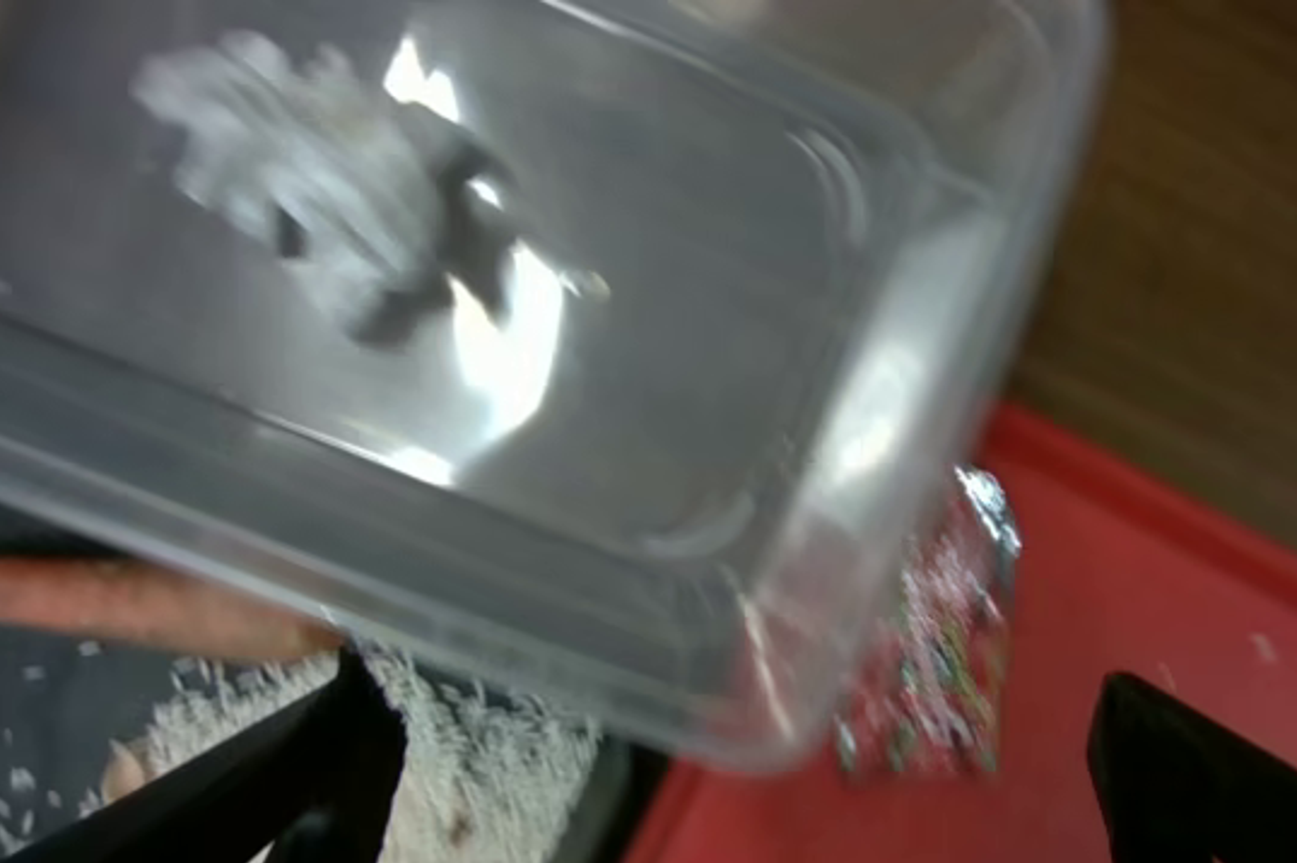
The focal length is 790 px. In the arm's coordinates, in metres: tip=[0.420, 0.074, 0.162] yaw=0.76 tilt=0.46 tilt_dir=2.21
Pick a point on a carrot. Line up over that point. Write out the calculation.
Carrot: pixel (116, 601)
Spot straight below the gripper: (714, 535)
Error right in the picture ≈ -0.174 m
Error up in the picture ≈ -0.018 m
Picture right, in the arm's axes = (cos(yaw), sin(yaw)) = (cos(0.76), sin(0.76)) = (0.725, 0.689)
Picture up, in the arm's axes = (-sin(yaw), cos(yaw)) = (-0.689, 0.725)
Move = error right × picture right + error up × picture up = -0.174 × (0.725, 0.689) + (-0.018) × (-0.689, 0.725) = (-0.114, -0.133) m
New position = tip + move = (0.420, 0.074) + (-0.114, -0.133) = (0.306, -0.059) m
Length of the move = √((-0.114)² + (-0.133)²) = 0.175 m
Lined up to begin with (within 0.02 m)? 0.175 ≥ 0.02, so no
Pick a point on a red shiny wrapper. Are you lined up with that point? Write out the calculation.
Red shiny wrapper: pixel (941, 652)
Spot straight below the gripper: (714, 535)
Error right in the picture ≈ 0.077 m
Error up in the picture ≈ -0.039 m
Picture right, in the arm's axes = (cos(yaw), sin(yaw)) = (cos(0.76), sin(0.76)) = (0.725, 0.689)
Picture up, in the arm's axes = (-sin(yaw), cos(yaw)) = (-0.689, 0.725)
Move = error right × picture right + error up × picture up = 0.077 × (0.725, 0.689) + (-0.039) × (-0.689, 0.725) = (0.083, 0.025) m
New position = tip + move = (0.420, 0.074) + (0.083, 0.025) = (0.503, 0.099) m
Length of the move = √(0.083² + 0.025²) = 0.087 m
Lined up (within 0.02 m)? 0.087 ≥ 0.02, so no
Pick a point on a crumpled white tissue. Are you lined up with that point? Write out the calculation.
Crumpled white tissue: pixel (336, 157)
Spot straight below the gripper: (714, 535)
Error right in the picture ≈ -0.123 m
Error up in the picture ≈ 0.121 m
Picture right, in the arm's axes = (cos(yaw), sin(yaw)) = (cos(0.76), sin(0.76)) = (0.725, 0.689)
Picture up, in the arm's axes = (-sin(yaw), cos(yaw)) = (-0.689, 0.725)
Move = error right × picture right + error up × picture up = -0.123 × (0.725, 0.689) + 0.121 × (-0.689, 0.725) = (-0.173, 0.003) m
New position = tip + move = (0.420, 0.074) + (-0.173, 0.003) = (0.247, 0.077) m
Length of the move = √((-0.173)² + 0.003²) = 0.173 m
Lined up (within 0.02 m)? 0.173 ≥ 0.02, so no
